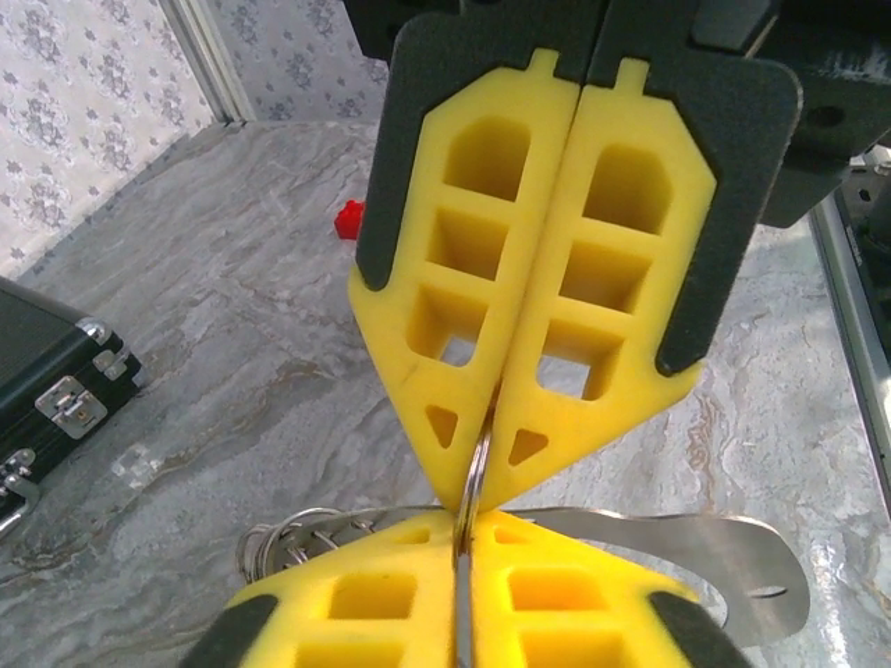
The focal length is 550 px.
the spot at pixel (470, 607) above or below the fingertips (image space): below
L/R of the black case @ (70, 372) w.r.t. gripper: left
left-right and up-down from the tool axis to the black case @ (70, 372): left 250 mm, then down 100 mm
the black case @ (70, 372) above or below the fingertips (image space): above
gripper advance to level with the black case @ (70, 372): 232 mm
